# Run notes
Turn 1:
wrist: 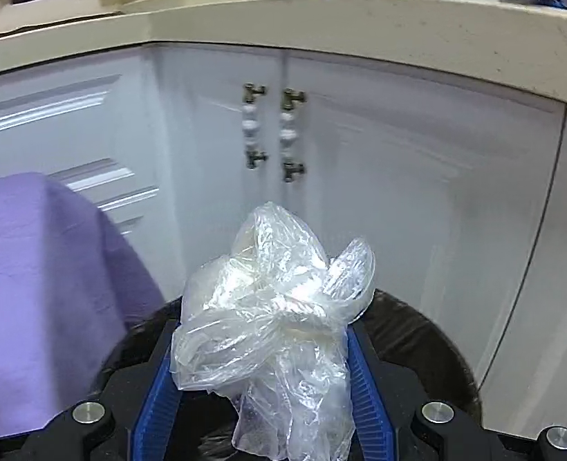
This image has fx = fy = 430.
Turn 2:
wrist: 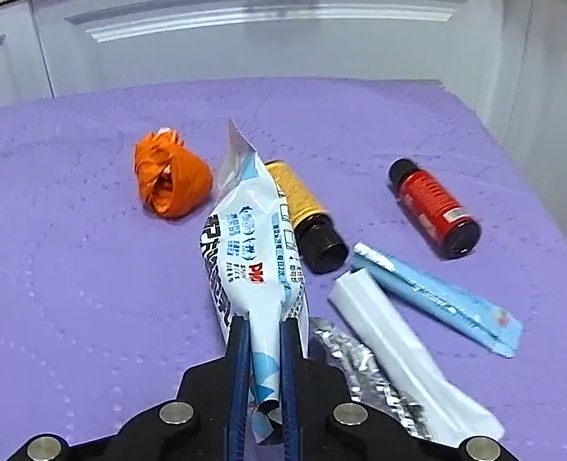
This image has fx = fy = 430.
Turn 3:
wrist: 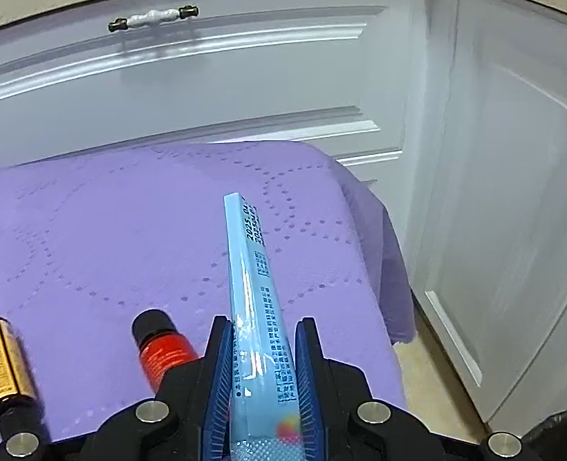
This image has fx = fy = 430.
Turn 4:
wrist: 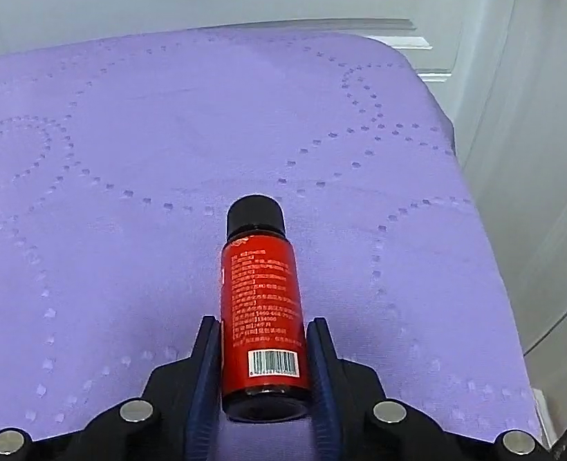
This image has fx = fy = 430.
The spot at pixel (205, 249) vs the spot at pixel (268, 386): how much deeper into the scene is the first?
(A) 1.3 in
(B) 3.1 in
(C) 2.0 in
(C) 2.0 in
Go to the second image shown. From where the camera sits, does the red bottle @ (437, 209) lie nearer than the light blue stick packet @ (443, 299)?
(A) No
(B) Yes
(A) No
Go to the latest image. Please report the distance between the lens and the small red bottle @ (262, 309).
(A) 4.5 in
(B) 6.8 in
(A) 4.5 in
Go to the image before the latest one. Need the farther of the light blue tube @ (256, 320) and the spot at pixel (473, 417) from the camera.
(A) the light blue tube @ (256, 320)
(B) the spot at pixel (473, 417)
(B) the spot at pixel (473, 417)
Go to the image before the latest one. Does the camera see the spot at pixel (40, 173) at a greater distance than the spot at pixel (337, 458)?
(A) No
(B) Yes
(B) Yes
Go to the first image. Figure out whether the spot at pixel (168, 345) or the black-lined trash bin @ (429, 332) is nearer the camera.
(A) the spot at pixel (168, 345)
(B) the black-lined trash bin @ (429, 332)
(A) the spot at pixel (168, 345)
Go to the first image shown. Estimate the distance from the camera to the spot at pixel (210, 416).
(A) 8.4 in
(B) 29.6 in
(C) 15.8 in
(C) 15.8 in
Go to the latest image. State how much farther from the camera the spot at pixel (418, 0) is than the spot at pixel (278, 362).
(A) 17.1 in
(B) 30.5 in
(A) 17.1 in
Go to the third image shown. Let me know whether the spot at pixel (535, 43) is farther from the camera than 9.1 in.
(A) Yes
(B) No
(A) Yes
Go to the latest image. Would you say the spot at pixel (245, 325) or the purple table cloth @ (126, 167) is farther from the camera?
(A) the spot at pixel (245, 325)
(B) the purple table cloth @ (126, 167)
(B) the purple table cloth @ (126, 167)
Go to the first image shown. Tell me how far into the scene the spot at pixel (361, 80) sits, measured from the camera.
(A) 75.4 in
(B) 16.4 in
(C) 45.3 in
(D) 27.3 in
(B) 16.4 in
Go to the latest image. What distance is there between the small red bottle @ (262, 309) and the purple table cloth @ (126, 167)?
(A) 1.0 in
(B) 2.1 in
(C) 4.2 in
(C) 4.2 in
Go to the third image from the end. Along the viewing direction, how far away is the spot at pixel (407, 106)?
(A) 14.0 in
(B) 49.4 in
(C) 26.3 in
(A) 14.0 in
